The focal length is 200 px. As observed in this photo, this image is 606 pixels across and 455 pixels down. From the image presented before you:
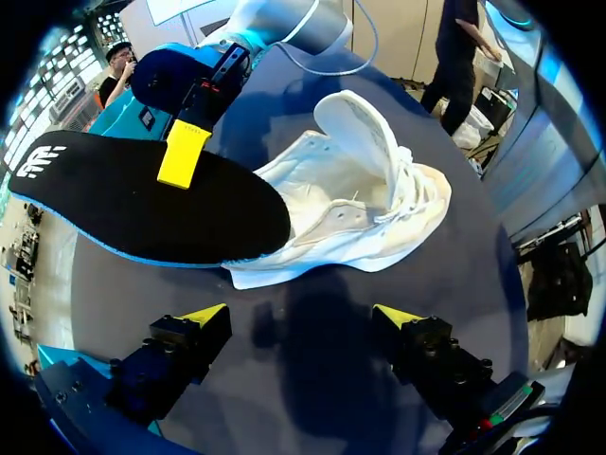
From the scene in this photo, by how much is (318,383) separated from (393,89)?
60.6 centimetres

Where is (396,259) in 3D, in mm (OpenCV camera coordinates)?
(106, 31, 206)

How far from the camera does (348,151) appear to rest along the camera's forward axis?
15.0 cm

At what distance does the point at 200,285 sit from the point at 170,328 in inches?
7.01

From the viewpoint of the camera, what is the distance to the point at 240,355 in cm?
18.7

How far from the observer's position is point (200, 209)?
0.103 metres

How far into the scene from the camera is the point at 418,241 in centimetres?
18.6

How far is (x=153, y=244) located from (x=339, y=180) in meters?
0.173

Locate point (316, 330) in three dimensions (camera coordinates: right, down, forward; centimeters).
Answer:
(1.6, 10.5, 19.5)

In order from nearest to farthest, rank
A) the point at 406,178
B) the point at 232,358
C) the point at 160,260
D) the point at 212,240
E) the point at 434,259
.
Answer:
1. the point at 160,260
2. the point at 212,240
3. the point at 406,178
4. the point at 232,358
5. the point at 434,259

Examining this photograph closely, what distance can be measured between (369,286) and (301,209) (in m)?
0.114

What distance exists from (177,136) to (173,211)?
4.7 cm

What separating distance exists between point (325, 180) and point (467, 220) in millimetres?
232

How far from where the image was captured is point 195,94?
110 mm

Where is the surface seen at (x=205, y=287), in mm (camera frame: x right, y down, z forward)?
(-118, 69, 221)

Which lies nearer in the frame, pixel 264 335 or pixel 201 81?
pixel 201 81

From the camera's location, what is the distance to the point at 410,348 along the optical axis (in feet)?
0.208

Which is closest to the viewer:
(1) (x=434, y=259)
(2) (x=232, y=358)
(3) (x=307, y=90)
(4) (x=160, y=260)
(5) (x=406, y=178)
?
(4) (x=160, y=260)

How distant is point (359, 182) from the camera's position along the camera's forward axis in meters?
0.191

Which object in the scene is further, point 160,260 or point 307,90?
point 307,90

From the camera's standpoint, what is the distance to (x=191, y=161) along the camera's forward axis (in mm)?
102

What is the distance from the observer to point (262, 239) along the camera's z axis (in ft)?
0.405

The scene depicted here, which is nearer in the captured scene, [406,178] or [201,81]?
[201,81]
